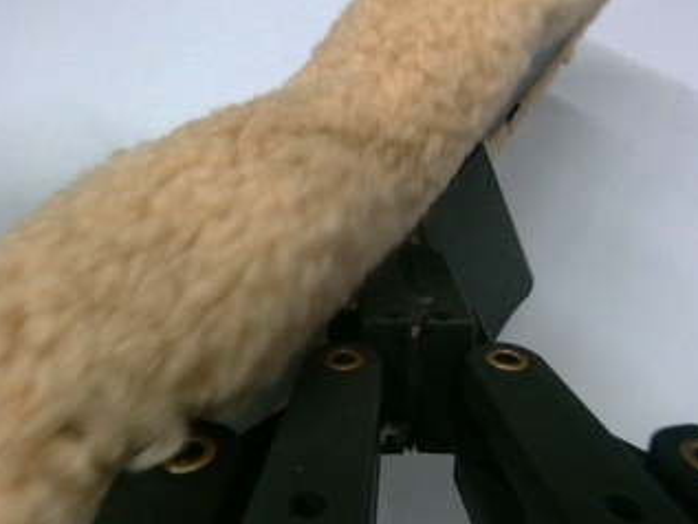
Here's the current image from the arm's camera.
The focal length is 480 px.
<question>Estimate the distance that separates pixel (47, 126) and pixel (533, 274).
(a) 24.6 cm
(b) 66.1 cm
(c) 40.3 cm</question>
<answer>a</answer>
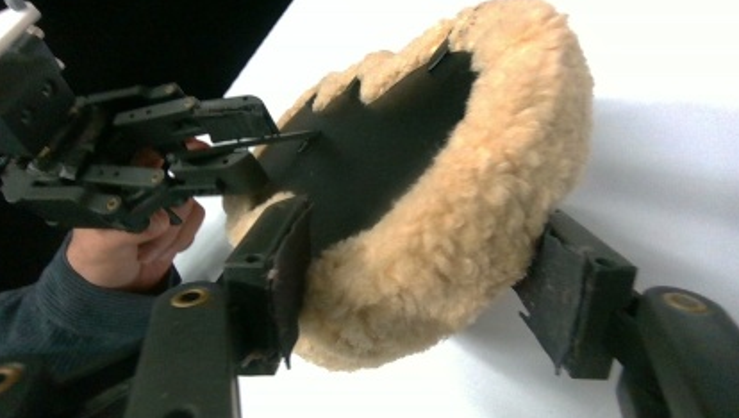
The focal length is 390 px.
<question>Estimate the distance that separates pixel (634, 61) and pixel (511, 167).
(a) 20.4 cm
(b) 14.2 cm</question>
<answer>b</answer>
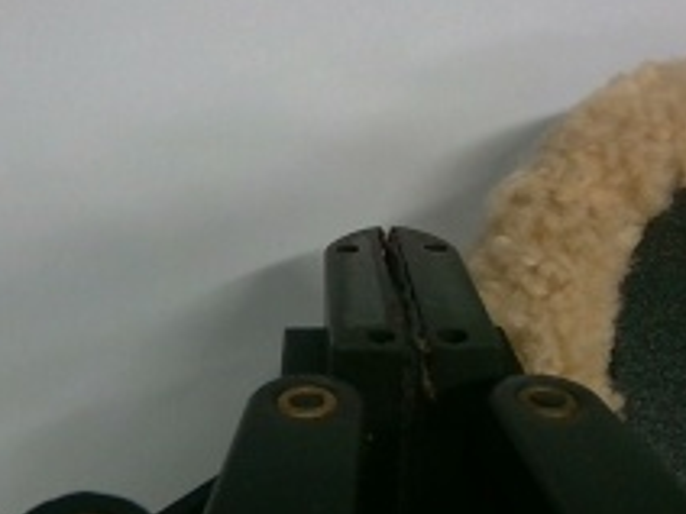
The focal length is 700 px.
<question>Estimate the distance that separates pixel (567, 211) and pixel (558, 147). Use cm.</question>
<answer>1.4 cm</answer>
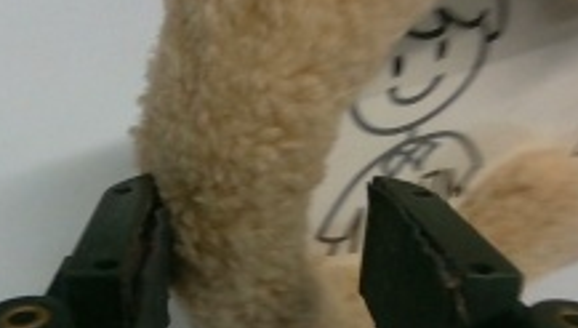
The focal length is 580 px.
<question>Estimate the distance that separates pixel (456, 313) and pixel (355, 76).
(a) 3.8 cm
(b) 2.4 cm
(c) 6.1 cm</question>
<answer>a</answer>
